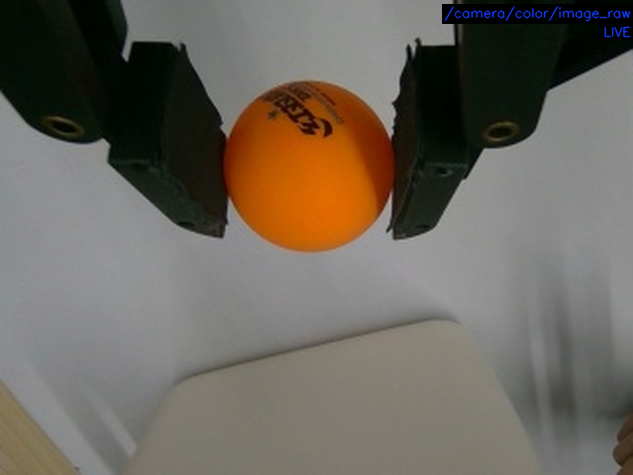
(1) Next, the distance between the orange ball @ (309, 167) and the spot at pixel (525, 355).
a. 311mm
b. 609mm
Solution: a
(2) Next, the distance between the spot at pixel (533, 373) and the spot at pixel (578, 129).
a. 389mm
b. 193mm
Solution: b
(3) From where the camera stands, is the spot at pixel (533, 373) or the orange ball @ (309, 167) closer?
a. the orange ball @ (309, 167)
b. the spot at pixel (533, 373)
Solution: a
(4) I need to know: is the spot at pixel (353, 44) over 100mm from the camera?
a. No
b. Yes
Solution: b
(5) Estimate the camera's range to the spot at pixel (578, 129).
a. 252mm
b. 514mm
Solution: a
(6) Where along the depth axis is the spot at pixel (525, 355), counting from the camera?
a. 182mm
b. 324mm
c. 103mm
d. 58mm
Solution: b
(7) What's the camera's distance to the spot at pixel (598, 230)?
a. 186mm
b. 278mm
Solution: b
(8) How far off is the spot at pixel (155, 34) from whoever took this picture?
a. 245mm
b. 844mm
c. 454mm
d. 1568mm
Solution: a
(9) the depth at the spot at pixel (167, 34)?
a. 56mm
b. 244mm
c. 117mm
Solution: b
